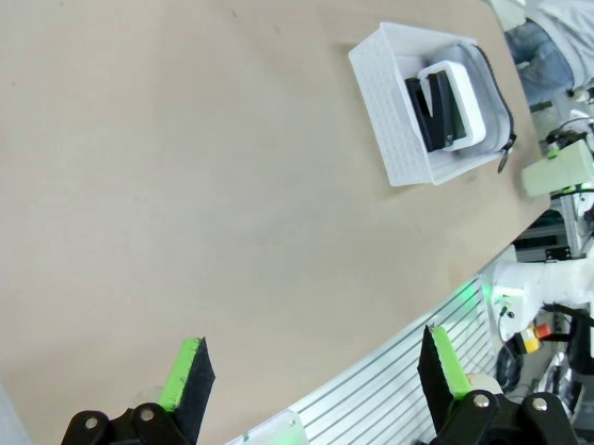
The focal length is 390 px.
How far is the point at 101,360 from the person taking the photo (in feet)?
0.925

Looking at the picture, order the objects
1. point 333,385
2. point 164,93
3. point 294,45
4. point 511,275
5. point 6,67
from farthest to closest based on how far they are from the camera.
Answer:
point 511,275, point 333,385, point 294,45, point 164,93, point 6,67

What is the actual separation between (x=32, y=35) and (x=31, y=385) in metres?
0.308

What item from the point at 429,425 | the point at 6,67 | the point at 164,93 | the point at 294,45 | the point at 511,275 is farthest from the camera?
the point at 511,275

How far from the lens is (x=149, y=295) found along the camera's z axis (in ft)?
1.032

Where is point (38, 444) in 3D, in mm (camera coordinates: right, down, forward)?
(-216, 187, 234)

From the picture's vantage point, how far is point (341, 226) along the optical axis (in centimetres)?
45.0

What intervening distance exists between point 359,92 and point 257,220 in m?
0.241

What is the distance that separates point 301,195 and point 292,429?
14.15 inches

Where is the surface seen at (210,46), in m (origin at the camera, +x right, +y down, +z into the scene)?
(-0.090, -0.187, 0.374)

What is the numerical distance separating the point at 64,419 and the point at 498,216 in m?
0.762

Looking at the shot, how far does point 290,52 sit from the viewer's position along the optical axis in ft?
1.428

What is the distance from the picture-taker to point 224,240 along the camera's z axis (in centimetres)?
36.3

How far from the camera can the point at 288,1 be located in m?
0.445

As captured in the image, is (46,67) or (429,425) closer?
(46,67)

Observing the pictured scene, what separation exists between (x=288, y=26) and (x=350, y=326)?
1.224ft

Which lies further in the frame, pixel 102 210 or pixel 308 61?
pixel 308 61

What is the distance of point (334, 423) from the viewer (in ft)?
1.916

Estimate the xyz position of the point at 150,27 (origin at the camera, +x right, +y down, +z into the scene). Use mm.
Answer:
(-145, -198, 336)

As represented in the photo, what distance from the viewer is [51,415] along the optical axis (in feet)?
0.811

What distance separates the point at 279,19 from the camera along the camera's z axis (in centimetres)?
43.2

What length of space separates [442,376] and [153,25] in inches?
15.25

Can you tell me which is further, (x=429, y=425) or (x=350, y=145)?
(x=429, y=425)
